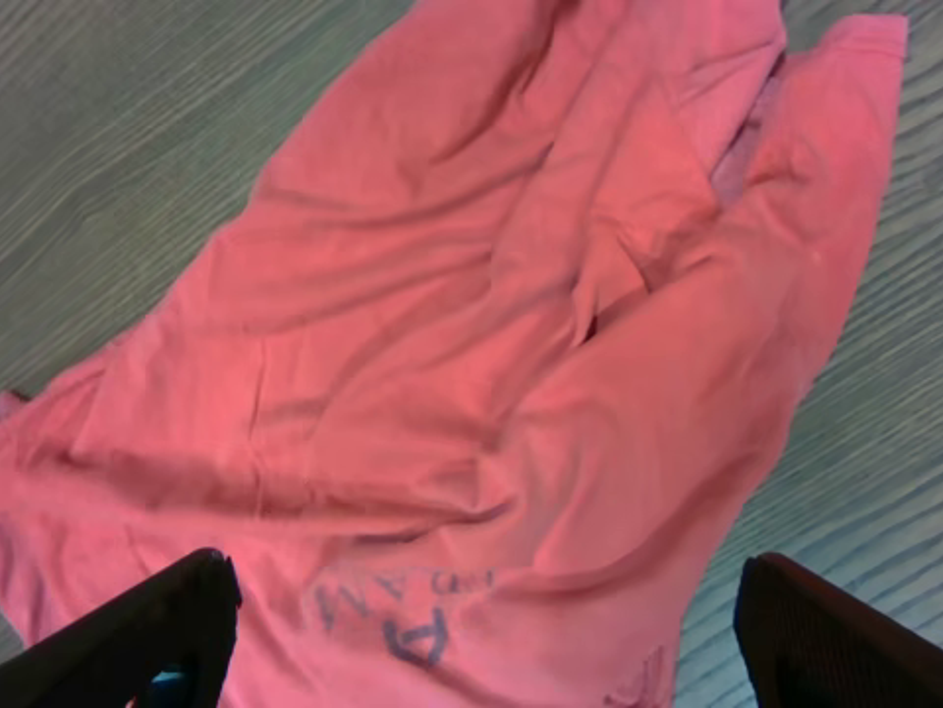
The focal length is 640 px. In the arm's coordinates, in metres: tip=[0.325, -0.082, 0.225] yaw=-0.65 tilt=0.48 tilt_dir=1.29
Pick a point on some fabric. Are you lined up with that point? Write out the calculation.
Fabric: at (448, 392)
Going straight down, the gripper lands at: (571, 433)
Offset right in the image ≈ -0.066 m
Offset up in the image ≈ 0.018 m
Image right, in the arm's axes = (cos(yaw), sin(yaw)) = (cos(-0.65), sin(-0.65)) = (0.796, -0.605)
Image up, in the arm's axes = (-sin(yaw), cos(yaw)) = (0.605, 0.796)
Move = offset right · image right + offset up · image up = -0.066 · (0.796, -0.605) + 0.018 · (0.605, 0.796) = (-0.042, 0.054) m
New position = tip + move = (0.325, -0.082) + (-0.042, 0.054) = (0.283, -0.028) m
Length of the move = √((-0.042)² + 0.054²) = 0.068 m
Lined up (within 0.02 m)? 0.068 ≥ 0.02, so no
